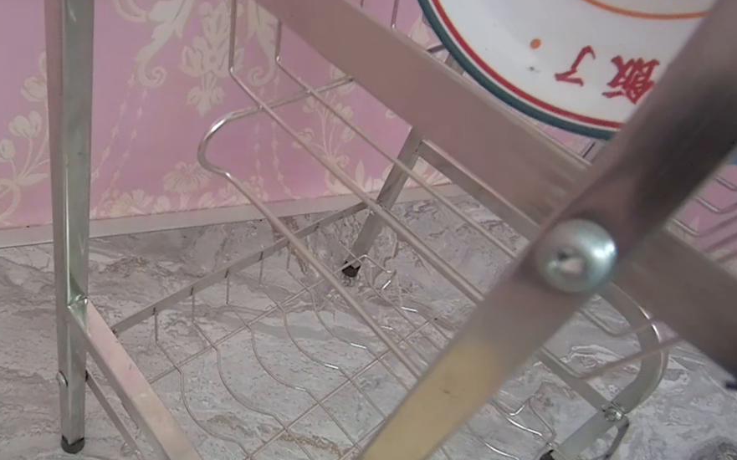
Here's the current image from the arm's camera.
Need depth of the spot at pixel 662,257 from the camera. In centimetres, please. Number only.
9.7
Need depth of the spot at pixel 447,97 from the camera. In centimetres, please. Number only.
11.1
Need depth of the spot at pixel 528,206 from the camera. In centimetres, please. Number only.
10.7
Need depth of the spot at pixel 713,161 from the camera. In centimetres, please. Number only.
8.5
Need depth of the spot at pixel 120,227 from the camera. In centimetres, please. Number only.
50.0
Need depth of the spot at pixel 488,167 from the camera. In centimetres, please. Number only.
11.0
